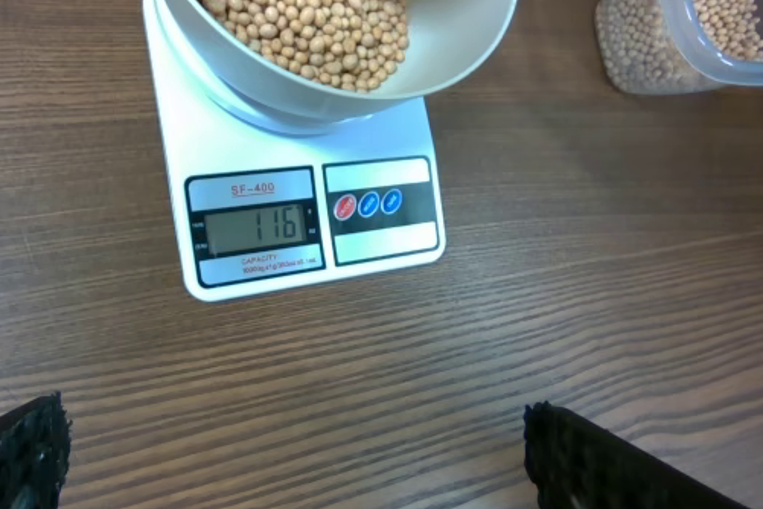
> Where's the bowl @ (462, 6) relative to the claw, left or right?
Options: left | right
right
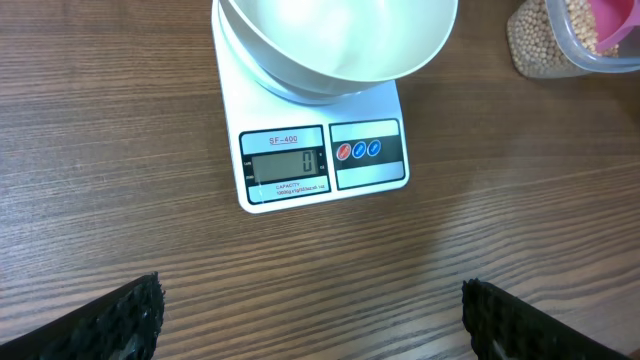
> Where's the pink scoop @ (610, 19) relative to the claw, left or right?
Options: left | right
right
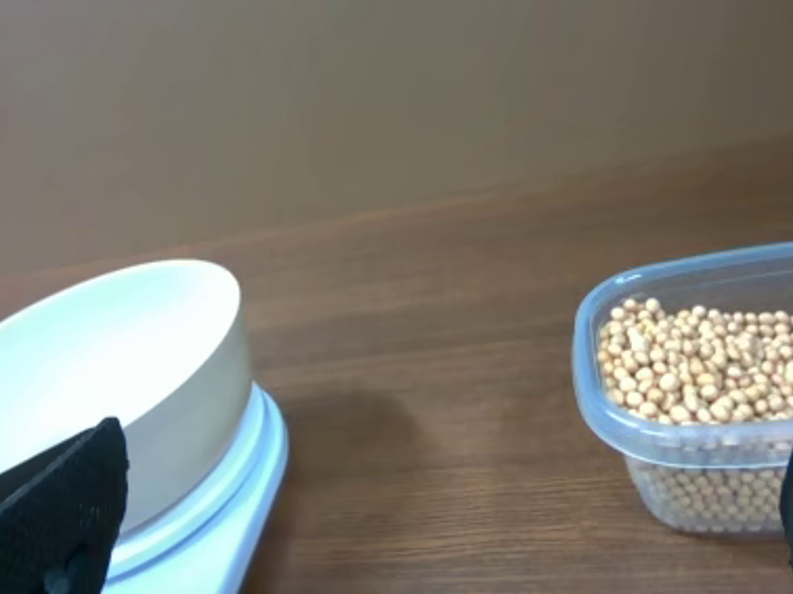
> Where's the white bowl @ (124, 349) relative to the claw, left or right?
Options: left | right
left
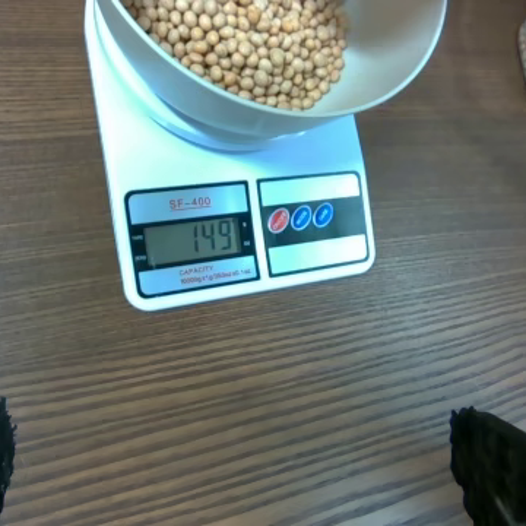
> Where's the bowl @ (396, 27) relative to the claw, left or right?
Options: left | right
right
